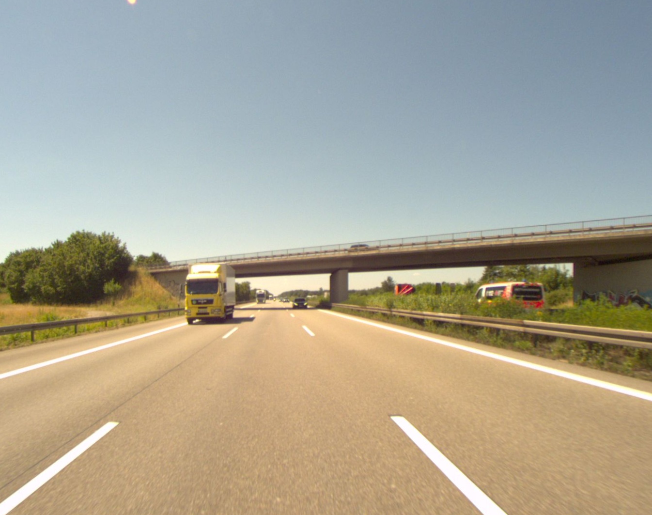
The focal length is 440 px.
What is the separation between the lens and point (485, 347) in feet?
44.1

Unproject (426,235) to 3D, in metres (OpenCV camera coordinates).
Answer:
(9.22, -1.89, 44.54)

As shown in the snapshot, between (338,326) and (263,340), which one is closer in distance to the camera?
(263,340)

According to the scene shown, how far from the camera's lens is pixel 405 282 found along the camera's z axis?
6893 cm

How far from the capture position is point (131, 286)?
6519cm

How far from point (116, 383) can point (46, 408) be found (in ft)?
6.90

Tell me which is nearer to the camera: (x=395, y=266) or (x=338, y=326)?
(x=338, y=326)

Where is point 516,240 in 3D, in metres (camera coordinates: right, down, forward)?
(15.59, -1.25, 39.84)

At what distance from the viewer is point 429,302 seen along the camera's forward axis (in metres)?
20.1

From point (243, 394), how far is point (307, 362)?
12.2 ft

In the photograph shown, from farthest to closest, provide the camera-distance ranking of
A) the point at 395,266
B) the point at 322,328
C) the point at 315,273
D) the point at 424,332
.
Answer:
the point at 315,273 → the point at 395,266 → the point at 322,328 → the point at 424,332

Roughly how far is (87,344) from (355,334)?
1084cm

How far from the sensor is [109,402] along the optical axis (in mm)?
6681

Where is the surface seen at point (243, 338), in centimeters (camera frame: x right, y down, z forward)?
(-343, 327, 1734)

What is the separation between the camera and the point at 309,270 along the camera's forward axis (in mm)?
55309

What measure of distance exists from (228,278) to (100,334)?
33.1 ft

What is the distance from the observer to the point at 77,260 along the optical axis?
61.1 meters

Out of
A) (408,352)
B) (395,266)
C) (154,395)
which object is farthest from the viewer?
(395,266)

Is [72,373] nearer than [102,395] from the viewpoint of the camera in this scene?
No

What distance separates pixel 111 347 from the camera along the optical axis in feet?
48.5

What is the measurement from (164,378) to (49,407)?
2.54 m

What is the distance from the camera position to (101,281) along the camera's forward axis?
63923mm

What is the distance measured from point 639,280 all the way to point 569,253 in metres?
5.37
